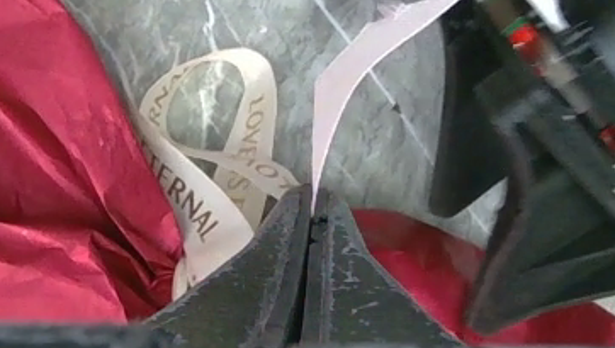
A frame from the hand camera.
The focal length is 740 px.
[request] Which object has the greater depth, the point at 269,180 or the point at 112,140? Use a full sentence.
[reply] Of the pair the point at 269,180 and the point at 112,140, the one farther out is the point at 269,180.
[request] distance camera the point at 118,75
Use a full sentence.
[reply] Relative to the camera, the point at 118,75 sits at a depth of 34.1 cm.
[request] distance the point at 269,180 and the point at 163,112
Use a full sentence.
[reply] A straight line from the point at 269,180 to the point at 163,112 would be 5.9 cm long.
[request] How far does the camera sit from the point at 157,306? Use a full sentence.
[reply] The point at 157,306 appears at a camera distance of 26.2 cm.
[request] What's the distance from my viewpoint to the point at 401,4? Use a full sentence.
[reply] The point at 401,4 lies at roughly 36.5 cm from the camera.
